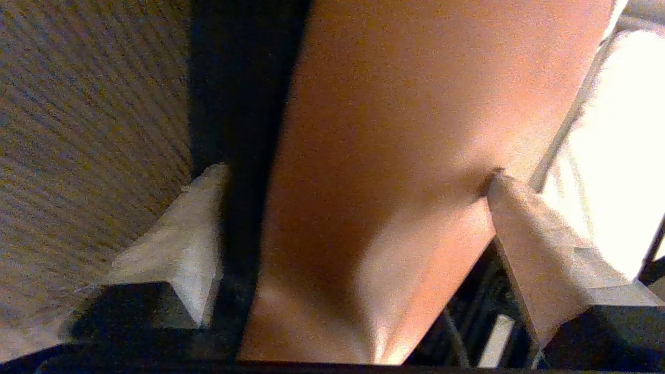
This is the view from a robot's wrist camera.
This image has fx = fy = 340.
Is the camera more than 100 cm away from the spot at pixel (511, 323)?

no

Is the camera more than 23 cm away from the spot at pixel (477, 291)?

yes

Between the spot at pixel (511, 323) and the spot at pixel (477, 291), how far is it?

5.2 cm

